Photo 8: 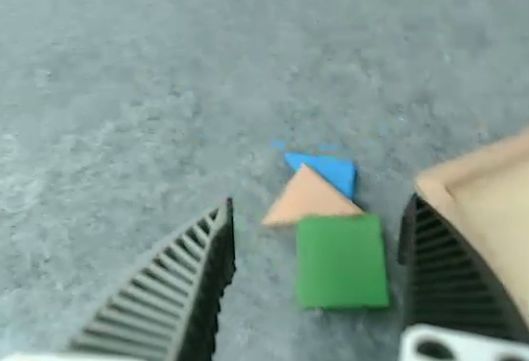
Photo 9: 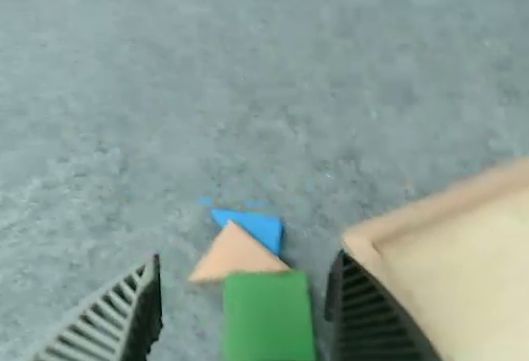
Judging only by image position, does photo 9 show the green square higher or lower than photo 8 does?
lower
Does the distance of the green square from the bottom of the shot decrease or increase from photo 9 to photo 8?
increase
